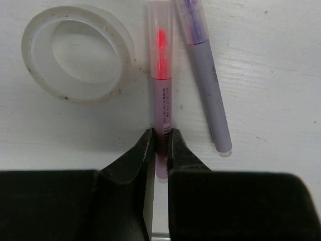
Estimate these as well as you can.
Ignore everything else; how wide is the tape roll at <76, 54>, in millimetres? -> 59 millimetres
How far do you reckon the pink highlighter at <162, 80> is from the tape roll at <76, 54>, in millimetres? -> 51 millimetres
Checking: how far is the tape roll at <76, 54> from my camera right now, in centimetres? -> 12.3 centimetres
